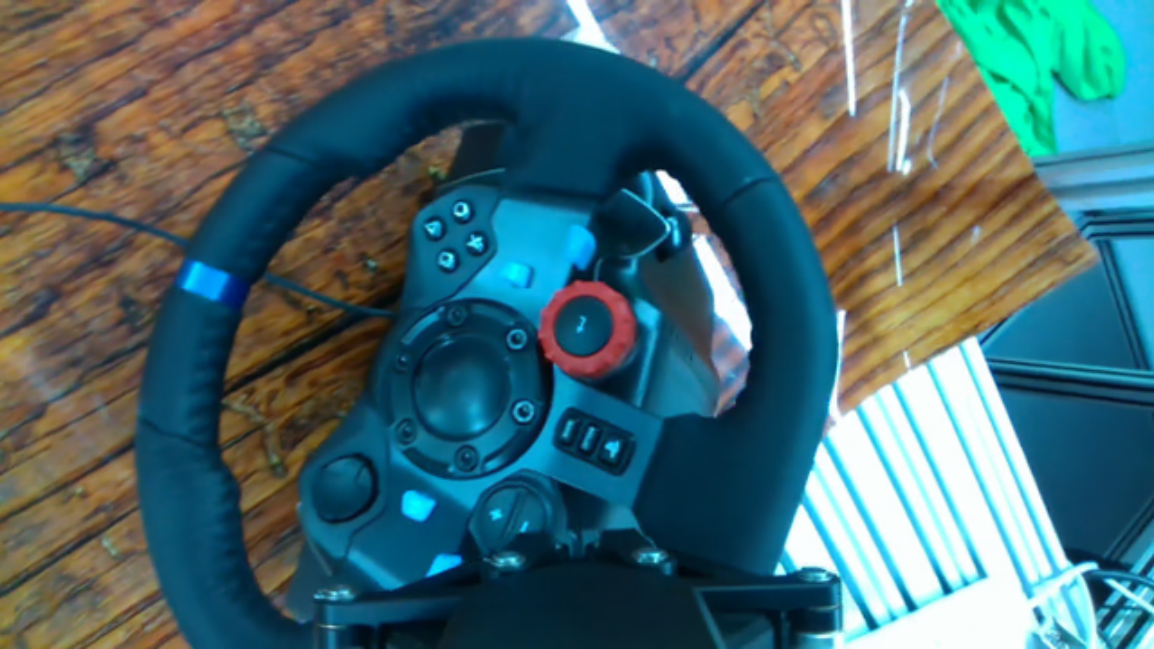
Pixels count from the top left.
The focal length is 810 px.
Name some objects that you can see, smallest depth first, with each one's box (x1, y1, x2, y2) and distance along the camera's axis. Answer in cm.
- black racing steering wheel: [135, 40, 837, 647], 26.1 cm
- white radiator: [781, 339, 1096, 647], 67.8 cm
- green cloth: [938, 0, 1125, 157], 148.2 cm

